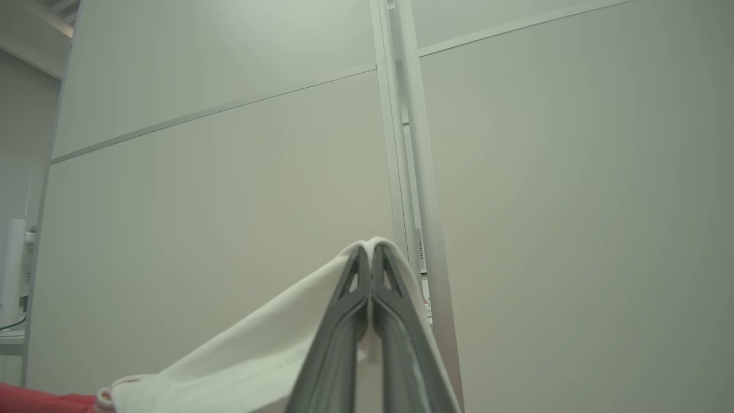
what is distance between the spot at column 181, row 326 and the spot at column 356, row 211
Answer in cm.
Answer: About 40.0 cm
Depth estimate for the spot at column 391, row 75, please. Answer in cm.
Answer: About 45.8 cm
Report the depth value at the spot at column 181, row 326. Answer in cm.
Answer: About 52.6 cm
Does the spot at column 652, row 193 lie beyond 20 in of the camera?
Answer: No
